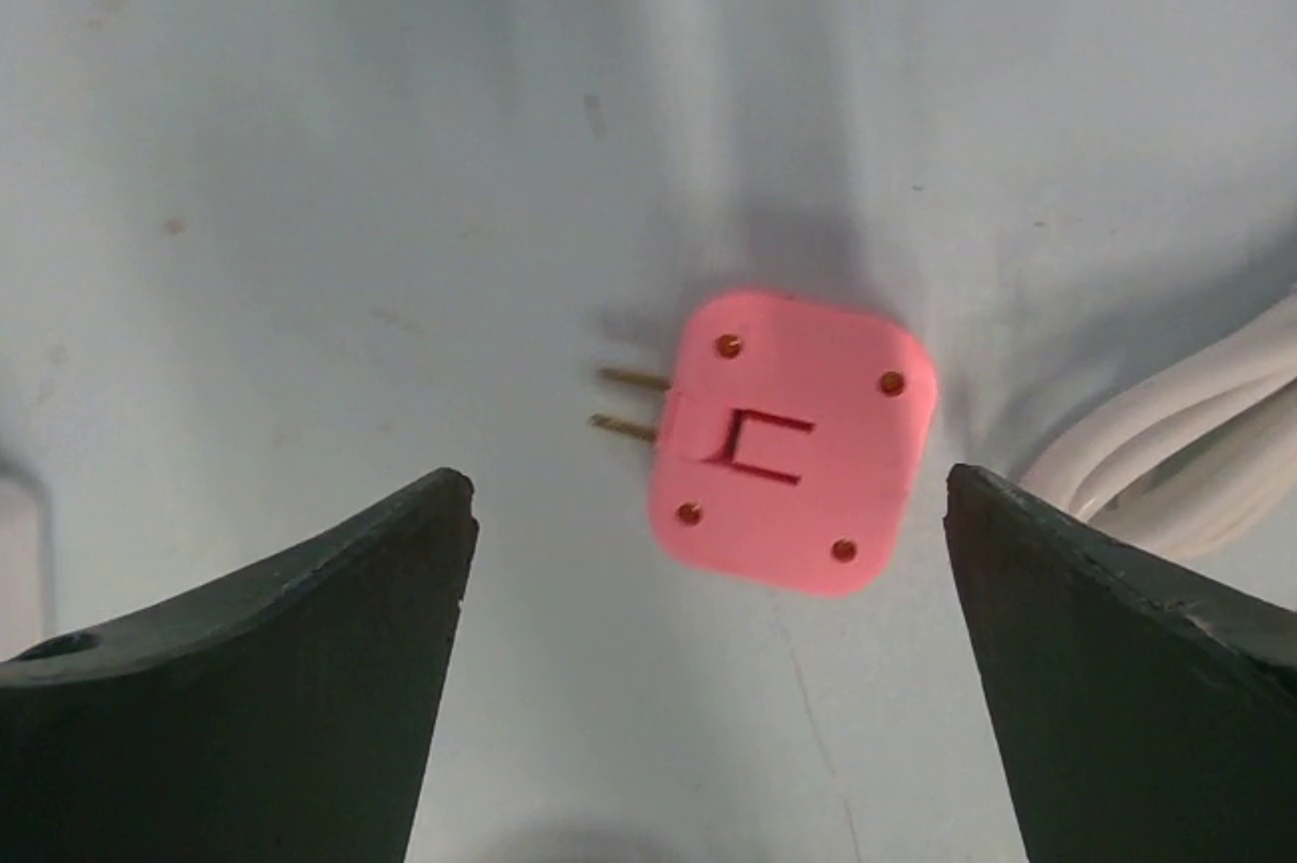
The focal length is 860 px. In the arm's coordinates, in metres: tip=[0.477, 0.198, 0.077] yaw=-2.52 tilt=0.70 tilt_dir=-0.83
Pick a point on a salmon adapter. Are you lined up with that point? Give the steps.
Salmon adapter: pixel (788, 438)
Going straight down, the gripper lands at: (726, 430)
Gap right in the picture ≈ 0.014 m
Gap up in the picture ≈ -0.001 m
Picture right, in the arm's axes = (cos(yaw), sin(yaw)) = (cos(-2.52), sin(-2.52)) = (-0.813, -0.582)
Picture up, in the arm's axes = (-sin(yaw), cos(yaw)) = (0.582, -0.813)
Move = gap right × picture right + gap up × picture up = 0.014 × (-0.813, -0.582) + (-0.001) × (0.582, -0.813) = (-0.012, -0.007) m
Goal = tip + move = (0.477, 0.198) + (-0.012, -0.007) = (0.465, 0.191) m
Length of the move = √((-0.012)² + (-0.007)²) = 0.014 m
Lined up (within 0.02 m)? 0.014 < 0.02, so yes
